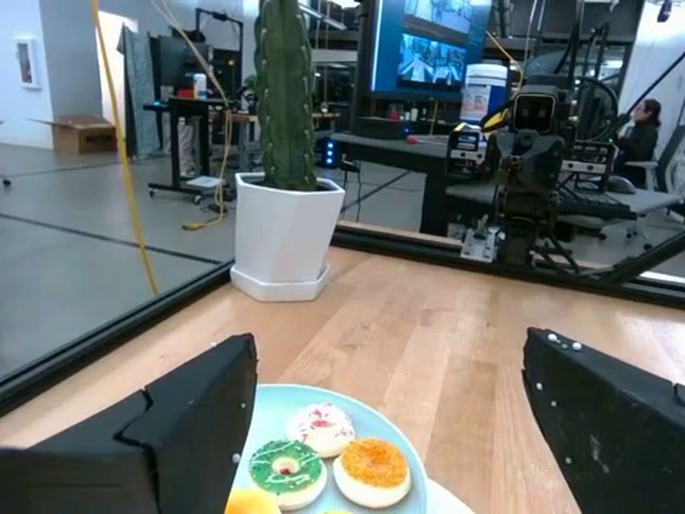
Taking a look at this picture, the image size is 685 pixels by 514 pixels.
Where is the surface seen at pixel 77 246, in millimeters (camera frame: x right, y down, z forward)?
(-1745, -70, 3034)

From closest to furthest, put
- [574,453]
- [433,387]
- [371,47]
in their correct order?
[574,453] < [433,387] < [371,47]

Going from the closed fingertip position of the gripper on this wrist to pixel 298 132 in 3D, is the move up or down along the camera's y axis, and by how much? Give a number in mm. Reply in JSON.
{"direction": "up", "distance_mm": 167}

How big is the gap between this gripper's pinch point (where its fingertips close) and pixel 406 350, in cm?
38.6

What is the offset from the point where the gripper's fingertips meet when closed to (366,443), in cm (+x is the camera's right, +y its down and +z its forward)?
(0.6, 10.7, 20.4)

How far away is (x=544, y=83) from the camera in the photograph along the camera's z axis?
62.1 centimetres

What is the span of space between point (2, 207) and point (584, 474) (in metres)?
4.576

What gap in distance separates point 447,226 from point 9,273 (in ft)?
8.297

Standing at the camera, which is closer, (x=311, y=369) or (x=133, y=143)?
(x=311, y=369)

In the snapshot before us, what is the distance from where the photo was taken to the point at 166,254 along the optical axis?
9.874 ft

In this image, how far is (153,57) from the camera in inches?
168.38

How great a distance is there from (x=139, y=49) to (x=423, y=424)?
5032 millimetres

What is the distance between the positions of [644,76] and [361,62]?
15.602ft

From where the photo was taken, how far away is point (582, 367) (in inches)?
3.21

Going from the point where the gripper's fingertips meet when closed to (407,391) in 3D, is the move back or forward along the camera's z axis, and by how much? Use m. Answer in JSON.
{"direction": "forward", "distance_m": 0.304}

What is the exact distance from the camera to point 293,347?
0.472 metres

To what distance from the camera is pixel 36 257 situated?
9.152 feet

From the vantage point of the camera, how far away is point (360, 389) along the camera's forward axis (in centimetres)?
41.3

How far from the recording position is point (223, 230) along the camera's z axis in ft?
11.795

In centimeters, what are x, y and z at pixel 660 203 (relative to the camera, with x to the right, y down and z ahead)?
(76.6, -12.9, 110.6)

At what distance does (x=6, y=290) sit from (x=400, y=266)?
242.7 centimetres

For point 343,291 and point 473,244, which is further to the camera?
point 473,244

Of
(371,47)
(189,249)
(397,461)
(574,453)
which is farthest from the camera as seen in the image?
(189,249)

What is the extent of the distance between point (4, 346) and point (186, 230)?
5.764ft

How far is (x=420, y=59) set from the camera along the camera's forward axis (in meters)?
1.344

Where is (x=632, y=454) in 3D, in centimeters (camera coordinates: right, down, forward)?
(4.5, 3.0, 7.0)

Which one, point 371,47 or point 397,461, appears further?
point 371,47
